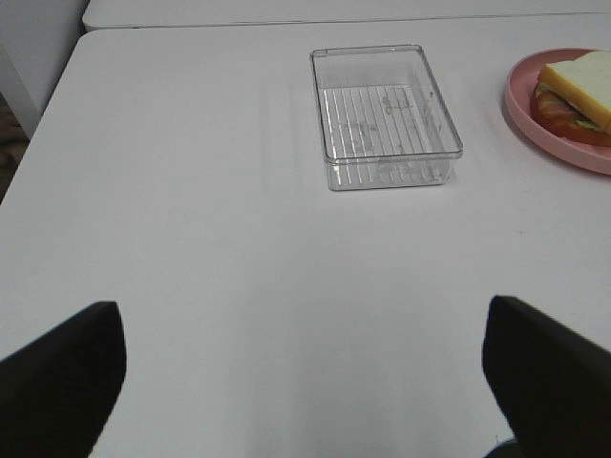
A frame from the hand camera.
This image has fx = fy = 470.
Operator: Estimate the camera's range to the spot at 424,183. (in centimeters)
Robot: 48.5 cm.
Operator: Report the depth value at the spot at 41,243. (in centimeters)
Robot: 43.9 cm.
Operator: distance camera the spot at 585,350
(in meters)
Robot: 0.090 m.
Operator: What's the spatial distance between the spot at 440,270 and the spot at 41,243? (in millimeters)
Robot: 365 mm.
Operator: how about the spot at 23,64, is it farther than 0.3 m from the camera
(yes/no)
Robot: Yes.
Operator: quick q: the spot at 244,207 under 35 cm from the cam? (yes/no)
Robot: No.
